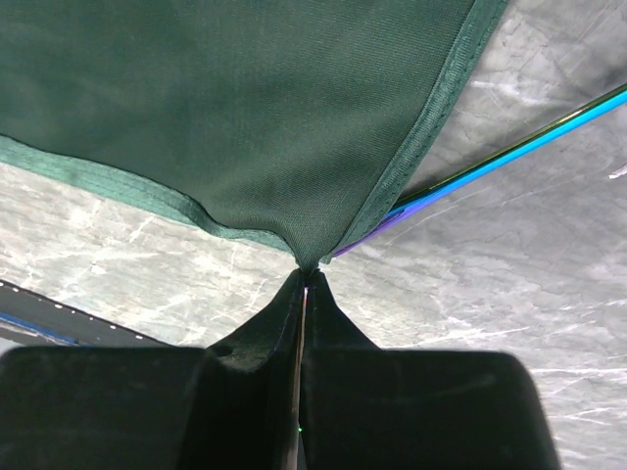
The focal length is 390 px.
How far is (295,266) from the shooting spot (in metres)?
0.194

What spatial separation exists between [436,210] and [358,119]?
49mm

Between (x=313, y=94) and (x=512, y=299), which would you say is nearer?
(x=313, y=94)

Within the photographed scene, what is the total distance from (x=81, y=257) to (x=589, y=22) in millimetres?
257

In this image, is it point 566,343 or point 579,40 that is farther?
point 566,343

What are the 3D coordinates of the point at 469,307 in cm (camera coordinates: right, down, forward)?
(7.4, 3.7, 19.1)

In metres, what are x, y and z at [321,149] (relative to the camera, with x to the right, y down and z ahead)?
(0.000, -0.030, 0.138)

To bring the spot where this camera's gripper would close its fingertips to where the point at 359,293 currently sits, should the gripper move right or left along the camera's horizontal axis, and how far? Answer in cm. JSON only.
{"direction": "right", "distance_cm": 2.5}

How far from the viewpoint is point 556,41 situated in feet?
0.328

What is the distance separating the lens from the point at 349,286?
0.646ft

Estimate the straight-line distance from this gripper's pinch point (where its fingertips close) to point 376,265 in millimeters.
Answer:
45

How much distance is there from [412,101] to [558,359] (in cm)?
17.7

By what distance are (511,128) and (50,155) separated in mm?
185

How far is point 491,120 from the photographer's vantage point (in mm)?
119

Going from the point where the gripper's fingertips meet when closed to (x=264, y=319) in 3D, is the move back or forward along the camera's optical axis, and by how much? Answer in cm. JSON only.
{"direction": "back", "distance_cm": 5.4}

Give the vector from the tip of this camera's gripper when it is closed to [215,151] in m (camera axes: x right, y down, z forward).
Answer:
(-0.036, -0.050, 0.001)

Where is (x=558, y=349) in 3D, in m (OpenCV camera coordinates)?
(0.127, 0.062, 0.204)

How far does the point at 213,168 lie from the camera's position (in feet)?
0.513

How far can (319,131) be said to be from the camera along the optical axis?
0.134 metres

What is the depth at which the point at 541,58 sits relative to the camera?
10.3cm

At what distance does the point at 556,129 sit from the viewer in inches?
4.44

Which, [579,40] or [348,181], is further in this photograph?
[348,181]

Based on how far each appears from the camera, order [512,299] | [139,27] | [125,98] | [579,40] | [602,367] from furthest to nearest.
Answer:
1. [602,367]
2. [512,299]
3. [125,98]
4. [139,27]
5. [579,40]

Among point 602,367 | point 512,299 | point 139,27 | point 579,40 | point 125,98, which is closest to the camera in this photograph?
point 579,40

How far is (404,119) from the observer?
125 millimetres

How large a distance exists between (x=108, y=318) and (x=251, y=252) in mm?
166

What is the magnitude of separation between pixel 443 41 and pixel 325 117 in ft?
0.140
